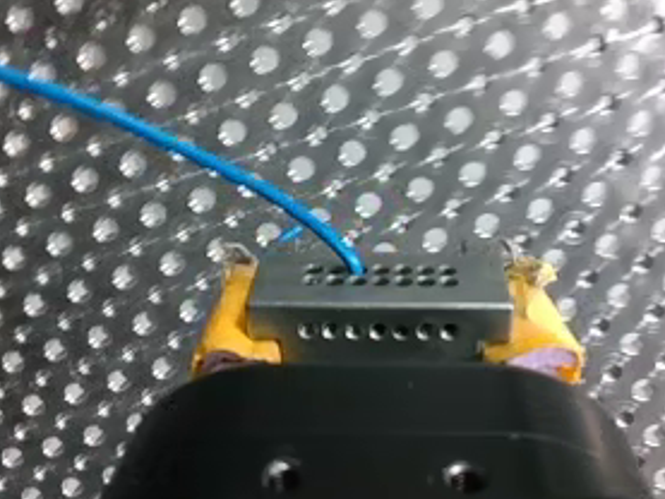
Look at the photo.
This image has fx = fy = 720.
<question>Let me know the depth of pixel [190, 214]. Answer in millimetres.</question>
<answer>294</answer>
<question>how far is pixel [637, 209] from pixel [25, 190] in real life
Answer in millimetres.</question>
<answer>241</answer>
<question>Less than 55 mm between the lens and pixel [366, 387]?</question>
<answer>No.</answer>
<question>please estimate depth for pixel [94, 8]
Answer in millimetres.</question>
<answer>272</answer>
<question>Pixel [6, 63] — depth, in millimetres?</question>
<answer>280</answer>
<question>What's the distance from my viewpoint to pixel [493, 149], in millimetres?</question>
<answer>284</answer>
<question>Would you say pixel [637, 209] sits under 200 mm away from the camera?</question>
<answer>No.</answer>
